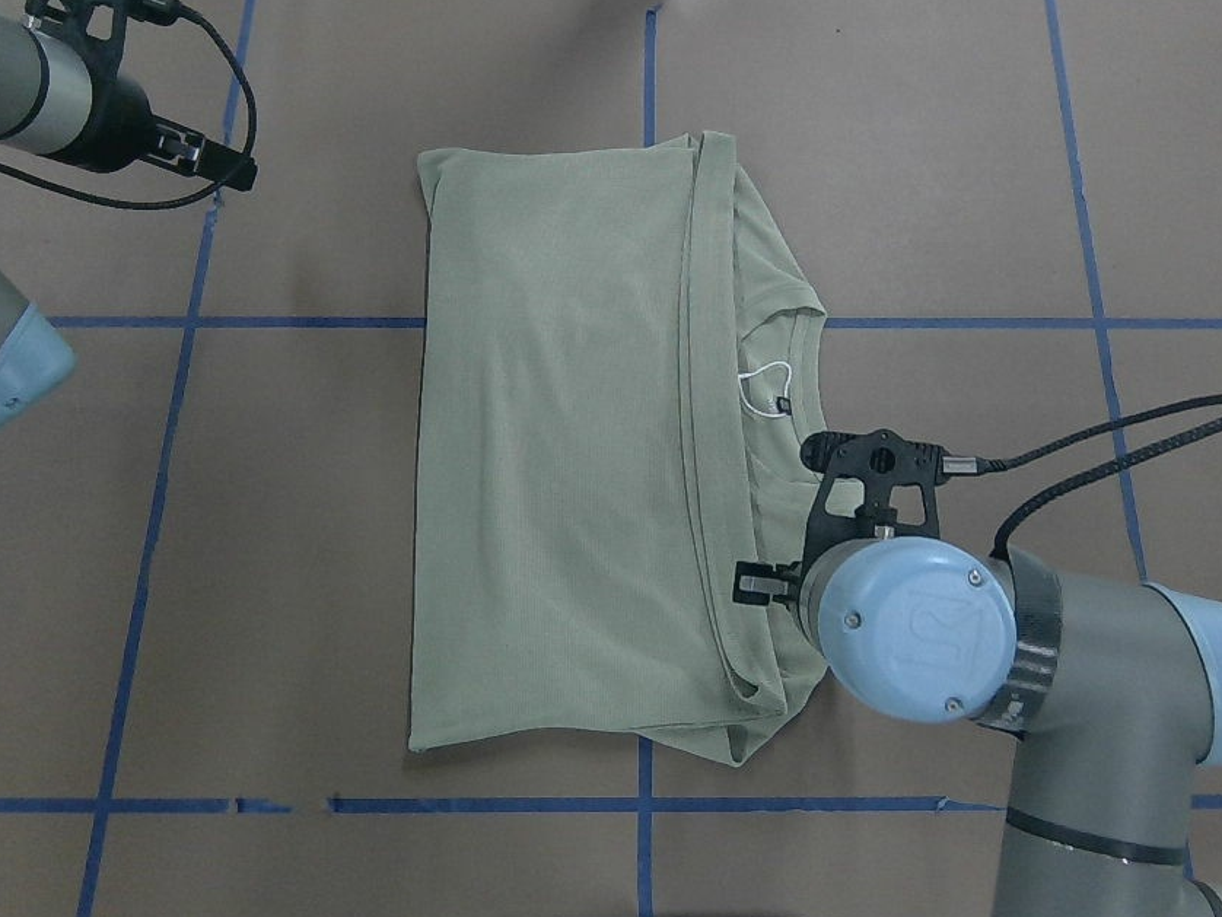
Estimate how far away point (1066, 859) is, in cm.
43.1
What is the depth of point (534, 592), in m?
0.79
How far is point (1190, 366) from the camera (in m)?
0.89
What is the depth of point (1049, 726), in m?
0.45
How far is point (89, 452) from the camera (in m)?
0.85
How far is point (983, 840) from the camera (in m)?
0.75
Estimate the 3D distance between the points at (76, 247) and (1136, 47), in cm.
103.1
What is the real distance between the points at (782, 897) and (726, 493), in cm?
30.4
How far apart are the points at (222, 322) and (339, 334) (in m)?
0.10
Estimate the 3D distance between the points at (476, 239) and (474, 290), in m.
0.05
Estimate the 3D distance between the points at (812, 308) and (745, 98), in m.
0.24
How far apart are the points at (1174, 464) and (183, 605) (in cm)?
81.7
